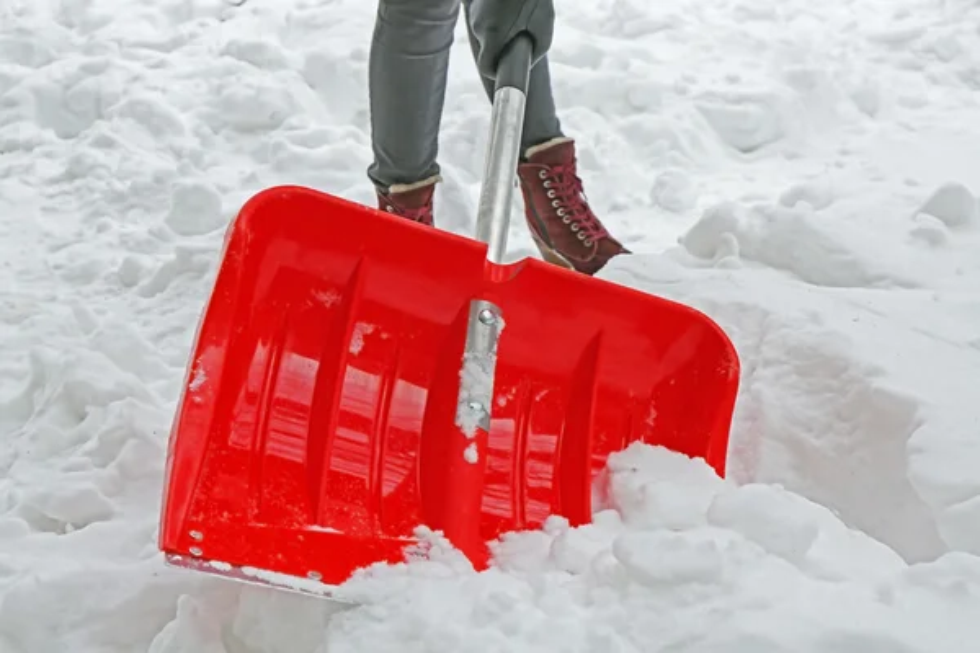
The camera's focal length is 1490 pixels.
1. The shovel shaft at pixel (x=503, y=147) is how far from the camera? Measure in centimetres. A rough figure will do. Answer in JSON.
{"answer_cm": 143}
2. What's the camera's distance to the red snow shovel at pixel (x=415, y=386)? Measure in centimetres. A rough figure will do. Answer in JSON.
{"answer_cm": 138}
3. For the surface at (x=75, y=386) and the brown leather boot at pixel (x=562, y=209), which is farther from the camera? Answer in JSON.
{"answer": "brown leather boot at pixel (x=562, y=209)"}
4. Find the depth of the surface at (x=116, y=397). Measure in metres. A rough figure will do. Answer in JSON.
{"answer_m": 1.51}
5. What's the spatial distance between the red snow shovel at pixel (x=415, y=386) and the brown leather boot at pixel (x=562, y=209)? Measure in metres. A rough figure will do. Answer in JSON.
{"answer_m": 0.45}
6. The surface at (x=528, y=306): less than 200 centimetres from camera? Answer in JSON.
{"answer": true}
